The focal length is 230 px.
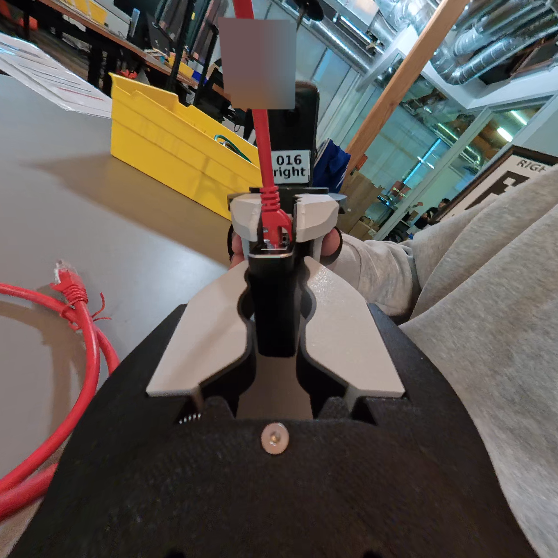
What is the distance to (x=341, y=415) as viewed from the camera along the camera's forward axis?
0.058m

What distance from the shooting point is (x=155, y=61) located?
8.094 feet

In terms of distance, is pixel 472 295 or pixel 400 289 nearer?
pixel 472 295

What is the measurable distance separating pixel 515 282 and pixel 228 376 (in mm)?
269

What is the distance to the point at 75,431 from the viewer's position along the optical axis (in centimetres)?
5.5

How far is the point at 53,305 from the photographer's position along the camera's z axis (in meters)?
0.149

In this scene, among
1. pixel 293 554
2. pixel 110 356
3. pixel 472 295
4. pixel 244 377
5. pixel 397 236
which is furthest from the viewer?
pixel 397 236

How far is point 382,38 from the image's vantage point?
388.6cm

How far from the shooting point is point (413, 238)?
0.365m

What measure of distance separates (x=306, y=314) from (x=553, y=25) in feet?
12.021

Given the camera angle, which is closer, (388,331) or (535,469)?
(388,331)

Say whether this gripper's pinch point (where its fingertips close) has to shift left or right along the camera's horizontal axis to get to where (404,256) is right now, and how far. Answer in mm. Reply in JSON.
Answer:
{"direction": "right", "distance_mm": 190}

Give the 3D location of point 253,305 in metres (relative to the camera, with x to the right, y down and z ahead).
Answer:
(-0.013, 0.013, 0.118)

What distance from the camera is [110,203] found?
0.883 feet

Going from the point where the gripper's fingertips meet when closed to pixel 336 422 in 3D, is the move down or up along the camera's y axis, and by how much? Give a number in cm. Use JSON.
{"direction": "down", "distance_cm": 4.2}

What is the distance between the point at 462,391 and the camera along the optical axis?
0.677ft

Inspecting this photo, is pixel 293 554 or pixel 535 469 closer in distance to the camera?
pixel 293 554

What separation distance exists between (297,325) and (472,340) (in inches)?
7.74

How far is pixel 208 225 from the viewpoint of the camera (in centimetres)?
35.5

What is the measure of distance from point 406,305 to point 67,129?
567 millimetres

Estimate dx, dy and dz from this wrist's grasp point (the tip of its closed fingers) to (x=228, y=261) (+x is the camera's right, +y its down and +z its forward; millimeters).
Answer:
(-66, -14, 167)

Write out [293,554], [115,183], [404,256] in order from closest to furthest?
[293,554] → [115,183] → [404,256]

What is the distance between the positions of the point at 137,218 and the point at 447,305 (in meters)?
0.366

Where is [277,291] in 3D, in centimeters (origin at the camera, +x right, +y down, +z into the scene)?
(0.0, 0.6, 11.3)

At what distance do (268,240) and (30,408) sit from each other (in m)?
0.144

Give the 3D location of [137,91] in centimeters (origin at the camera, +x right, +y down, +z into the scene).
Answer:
(-18.5, -24.4, 30.5)

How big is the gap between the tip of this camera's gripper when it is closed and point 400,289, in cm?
27.1
